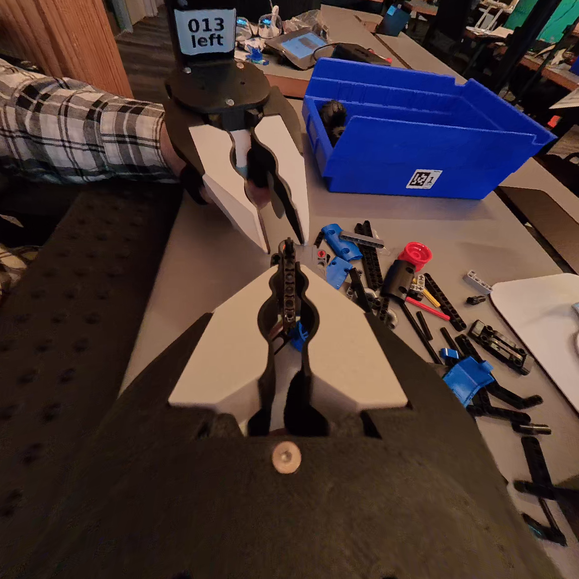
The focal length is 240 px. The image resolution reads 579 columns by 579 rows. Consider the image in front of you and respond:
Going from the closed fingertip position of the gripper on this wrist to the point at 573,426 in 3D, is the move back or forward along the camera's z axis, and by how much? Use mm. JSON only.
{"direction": "forward", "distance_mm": 55}

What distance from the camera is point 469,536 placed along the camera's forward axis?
0.131 feet

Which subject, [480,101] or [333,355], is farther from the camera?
[480,101]

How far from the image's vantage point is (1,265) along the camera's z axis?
226mm

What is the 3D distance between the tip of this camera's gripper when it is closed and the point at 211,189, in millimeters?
71

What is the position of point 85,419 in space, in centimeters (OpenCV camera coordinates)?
(-12.9, 8.2, 15.4)

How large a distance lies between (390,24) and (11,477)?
5.288 feet

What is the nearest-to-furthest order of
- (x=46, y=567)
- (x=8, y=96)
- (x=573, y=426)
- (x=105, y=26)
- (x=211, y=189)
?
(x=46, y=567)
(x=211, y=189)
(x=573, y=426)
(x=8, y=96)
(x=105, y=26)

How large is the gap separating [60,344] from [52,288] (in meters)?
0.054

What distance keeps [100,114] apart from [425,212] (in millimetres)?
407

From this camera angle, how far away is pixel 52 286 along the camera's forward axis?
0.643ft

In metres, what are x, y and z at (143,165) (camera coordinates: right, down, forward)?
(-0.153, -0.131, 0.256)

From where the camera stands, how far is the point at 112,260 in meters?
0.218

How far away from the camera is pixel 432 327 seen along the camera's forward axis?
9.71 inches

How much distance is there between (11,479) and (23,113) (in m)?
0.309

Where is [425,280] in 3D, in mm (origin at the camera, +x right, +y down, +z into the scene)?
(154, -10, 275)

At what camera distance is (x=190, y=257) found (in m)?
0.255

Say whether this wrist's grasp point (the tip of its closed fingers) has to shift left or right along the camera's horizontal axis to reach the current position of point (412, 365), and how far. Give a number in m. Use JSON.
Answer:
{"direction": "right", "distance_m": 0.037}

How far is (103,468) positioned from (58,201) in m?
0.419

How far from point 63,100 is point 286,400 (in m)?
0.352

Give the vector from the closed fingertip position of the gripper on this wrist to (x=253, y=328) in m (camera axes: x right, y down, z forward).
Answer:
(-0.013, 0.029, -0.066)

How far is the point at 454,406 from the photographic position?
0.208ft

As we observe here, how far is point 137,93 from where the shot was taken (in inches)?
82.04

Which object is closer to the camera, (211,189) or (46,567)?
(46,567)

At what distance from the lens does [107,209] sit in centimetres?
25.1

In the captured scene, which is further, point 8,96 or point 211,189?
point 8,96

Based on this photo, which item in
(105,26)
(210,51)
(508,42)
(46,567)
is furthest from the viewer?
(508,42)
